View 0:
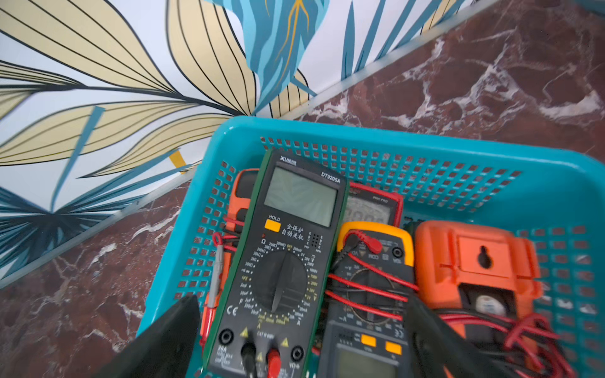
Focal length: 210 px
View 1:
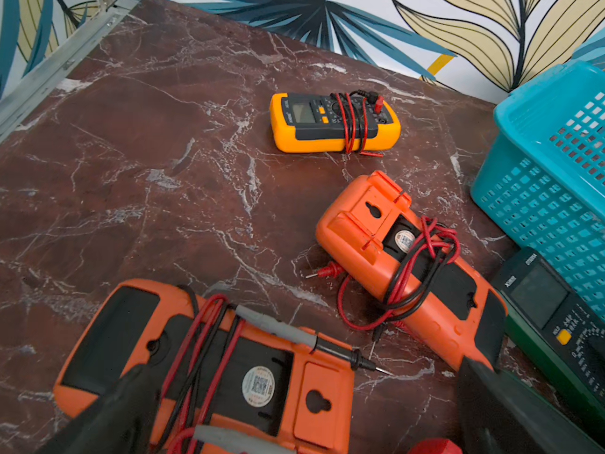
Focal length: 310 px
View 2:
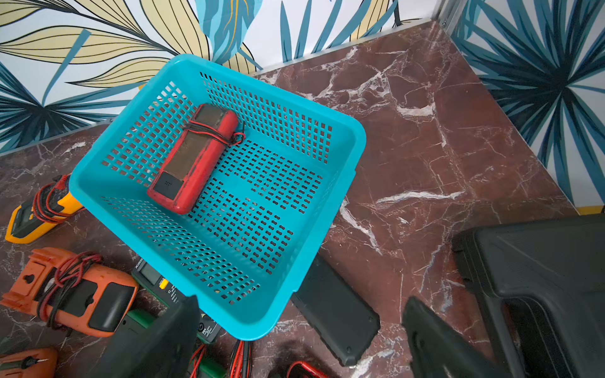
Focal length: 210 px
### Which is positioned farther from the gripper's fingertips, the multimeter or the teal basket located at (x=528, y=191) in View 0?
the teal basket

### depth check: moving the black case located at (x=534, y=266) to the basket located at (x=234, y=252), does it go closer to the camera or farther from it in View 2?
farther

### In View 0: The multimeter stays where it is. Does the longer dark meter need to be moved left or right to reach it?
right

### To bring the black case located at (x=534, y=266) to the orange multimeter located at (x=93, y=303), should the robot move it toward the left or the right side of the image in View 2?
left

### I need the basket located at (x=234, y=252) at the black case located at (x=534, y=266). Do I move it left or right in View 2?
right

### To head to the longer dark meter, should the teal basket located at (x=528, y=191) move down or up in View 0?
down

